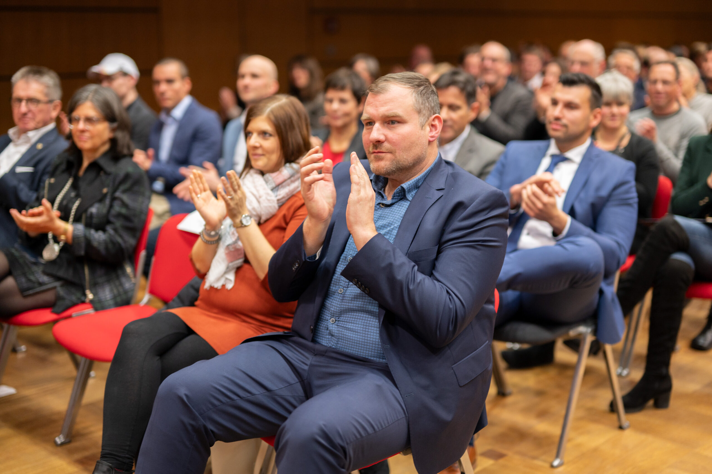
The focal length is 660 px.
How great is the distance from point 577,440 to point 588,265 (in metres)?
0.75

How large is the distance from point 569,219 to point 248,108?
1222mm

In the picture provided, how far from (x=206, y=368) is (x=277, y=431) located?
0.80 feet

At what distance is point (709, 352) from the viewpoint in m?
3.39

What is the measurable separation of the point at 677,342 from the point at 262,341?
257 centimetres

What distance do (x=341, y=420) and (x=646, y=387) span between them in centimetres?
181

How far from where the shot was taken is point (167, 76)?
14.5 ft

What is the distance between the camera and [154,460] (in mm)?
1629

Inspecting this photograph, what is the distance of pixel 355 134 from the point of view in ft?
12.3

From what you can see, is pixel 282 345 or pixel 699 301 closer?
pixel 282 345

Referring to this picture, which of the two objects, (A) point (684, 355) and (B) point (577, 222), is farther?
(A) point (684, 355)

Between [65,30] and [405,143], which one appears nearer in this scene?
[405,143]

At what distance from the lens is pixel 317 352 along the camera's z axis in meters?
1.78

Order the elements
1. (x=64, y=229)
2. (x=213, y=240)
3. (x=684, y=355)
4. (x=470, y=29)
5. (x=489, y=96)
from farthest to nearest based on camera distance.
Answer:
(x=470, y=29), (x=489, y=96), (x=684, y=355), (x=64, y=229), (x=213, y=240)

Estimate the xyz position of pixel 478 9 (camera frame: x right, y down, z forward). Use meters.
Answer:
(1.80, -3.34, 9.77)

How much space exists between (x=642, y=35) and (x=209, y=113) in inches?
390

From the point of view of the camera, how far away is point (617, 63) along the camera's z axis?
5.48 m

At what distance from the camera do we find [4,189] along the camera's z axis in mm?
3098

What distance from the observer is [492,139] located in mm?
4445

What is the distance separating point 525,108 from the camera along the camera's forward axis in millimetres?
5211

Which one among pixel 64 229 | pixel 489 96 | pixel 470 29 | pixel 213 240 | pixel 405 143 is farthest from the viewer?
pixel 470 29

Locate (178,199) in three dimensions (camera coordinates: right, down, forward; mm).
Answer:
(-1099, -231, 4105)

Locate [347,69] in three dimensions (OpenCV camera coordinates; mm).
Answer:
(-52, -997, 3951)
